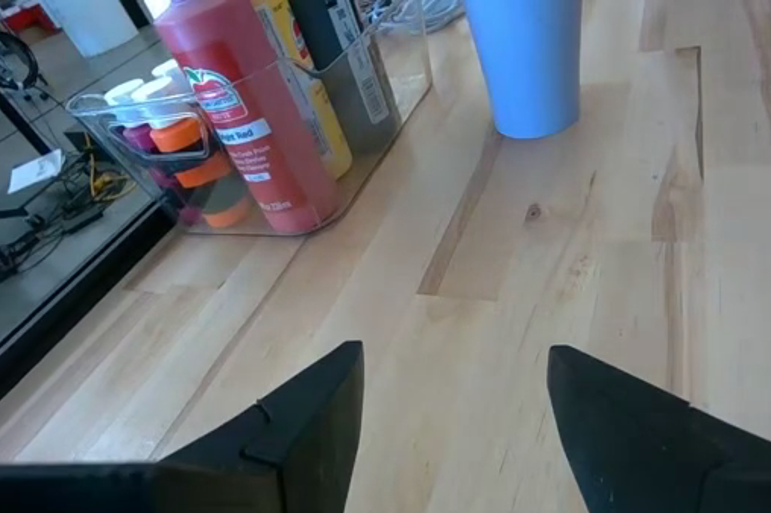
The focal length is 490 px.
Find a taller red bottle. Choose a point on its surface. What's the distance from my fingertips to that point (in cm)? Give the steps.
Where the fingertips would meet: at (457, 364), depth ≈ 11.0 cm
Taller red bottle: at (211, 29), depth ≈ 23.1 cm
Ahead = object depth − fingertip depth = 23.1 − 11.0 = 12.1 cm
Right of the fingertips ≈ -10.5 cm
Down from the fingertips ≈ -13.7 cm
Distance = √(ahead² + right² + down²) = √(12.1² + (-10.5)² + (-13.7)²) = 21.1 cm
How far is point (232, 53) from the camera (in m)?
0.240
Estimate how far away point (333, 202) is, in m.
0.323
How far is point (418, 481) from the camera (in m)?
0.184
